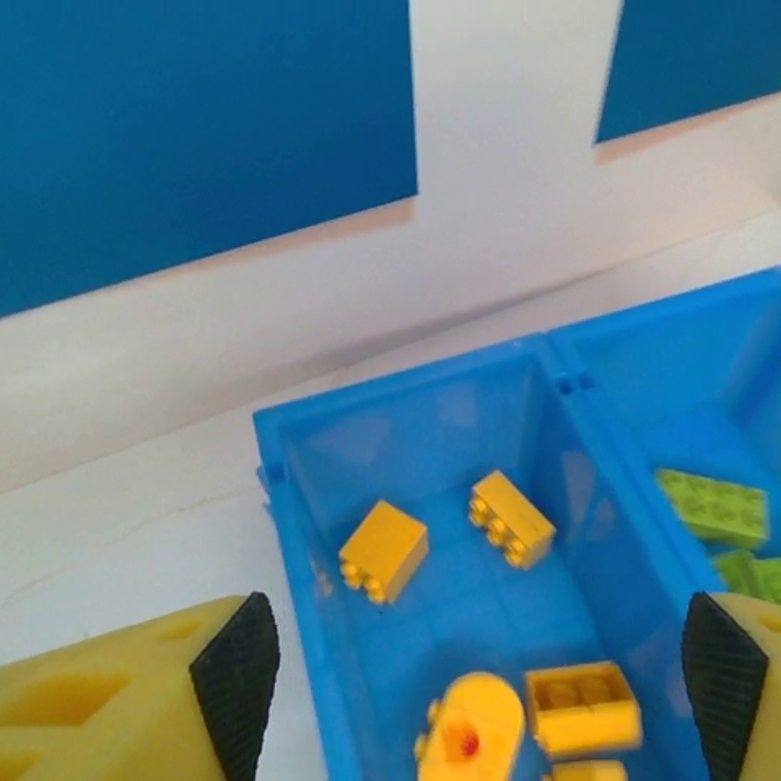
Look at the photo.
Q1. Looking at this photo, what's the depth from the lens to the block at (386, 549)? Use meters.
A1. Roughly 0.343 m.

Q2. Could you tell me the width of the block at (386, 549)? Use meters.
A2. Roughly 0.040 m.

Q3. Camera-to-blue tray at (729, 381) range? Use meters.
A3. Roughly 0.421 m.

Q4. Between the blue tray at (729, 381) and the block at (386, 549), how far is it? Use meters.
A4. Roughly 0.248 m.

